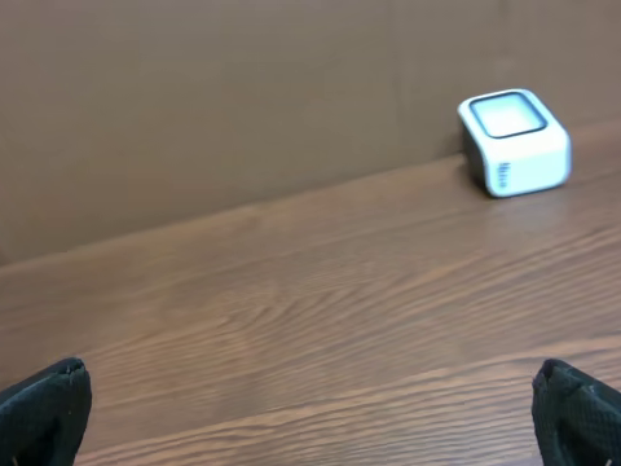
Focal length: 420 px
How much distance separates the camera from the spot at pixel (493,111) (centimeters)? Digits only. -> 50.9
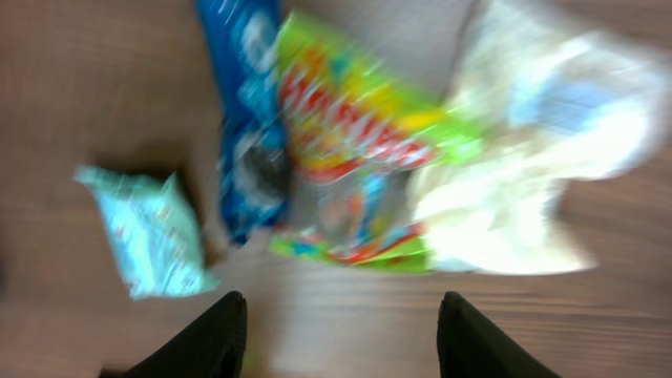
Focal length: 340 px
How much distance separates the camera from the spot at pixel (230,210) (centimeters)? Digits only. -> 24.9
